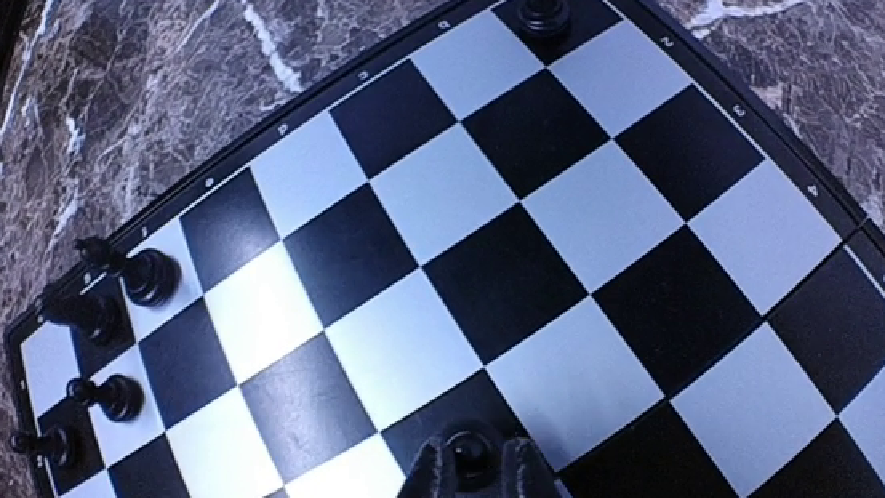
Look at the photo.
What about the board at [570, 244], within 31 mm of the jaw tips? no
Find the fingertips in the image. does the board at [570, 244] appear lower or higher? higher
